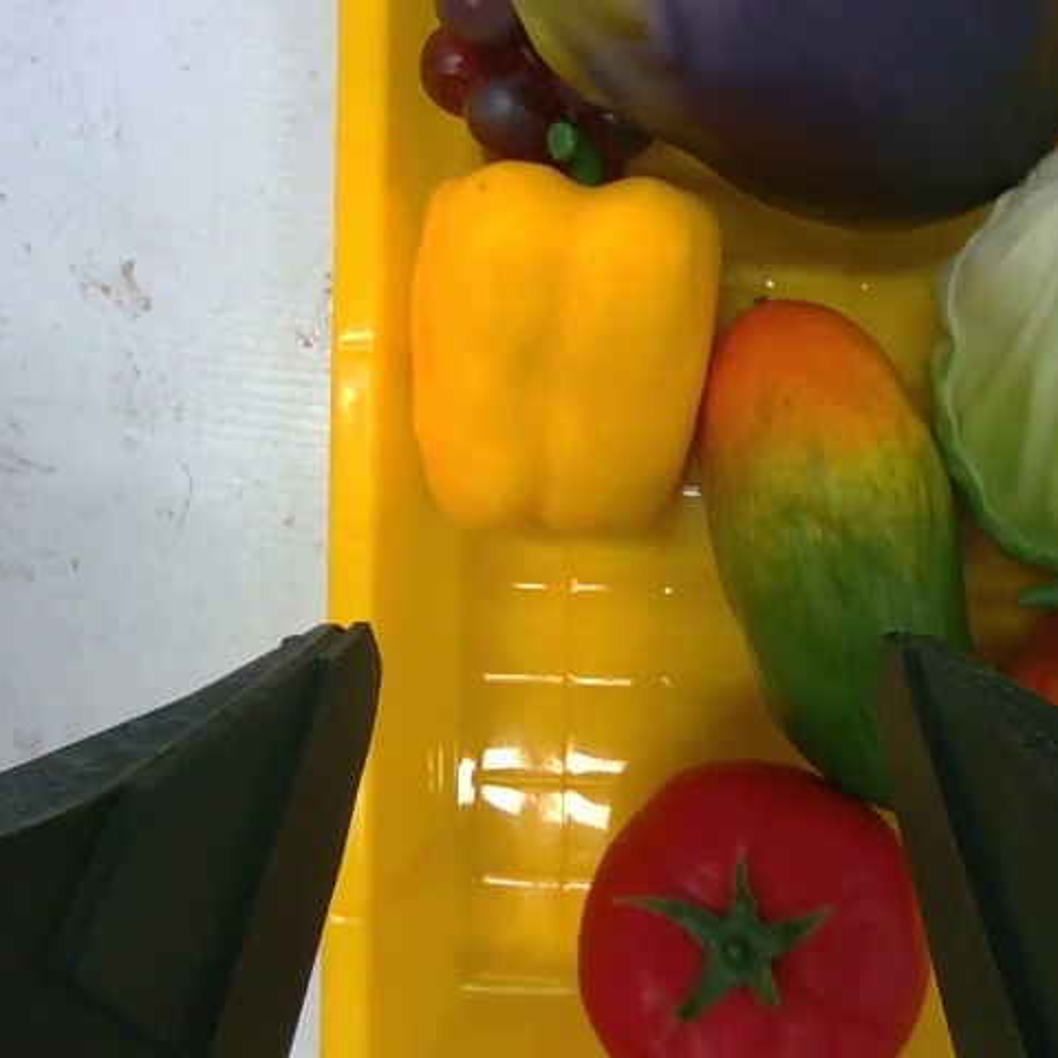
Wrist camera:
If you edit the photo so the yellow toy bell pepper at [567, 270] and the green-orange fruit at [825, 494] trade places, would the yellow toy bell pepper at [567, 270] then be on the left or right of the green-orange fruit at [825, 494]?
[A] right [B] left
[A] right
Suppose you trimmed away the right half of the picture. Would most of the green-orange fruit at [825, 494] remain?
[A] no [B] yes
[A] no
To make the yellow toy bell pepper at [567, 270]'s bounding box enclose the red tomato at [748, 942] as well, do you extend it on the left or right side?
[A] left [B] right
[B] right
